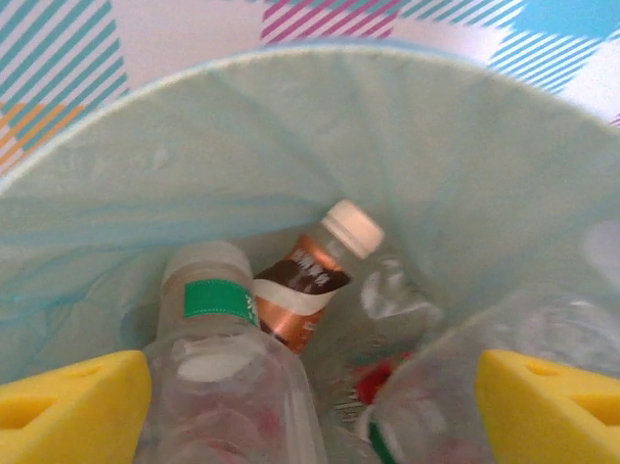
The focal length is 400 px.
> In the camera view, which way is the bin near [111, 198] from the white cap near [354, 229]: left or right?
Left
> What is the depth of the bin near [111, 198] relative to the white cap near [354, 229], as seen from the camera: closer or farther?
Closer
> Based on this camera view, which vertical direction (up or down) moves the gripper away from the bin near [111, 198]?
Down
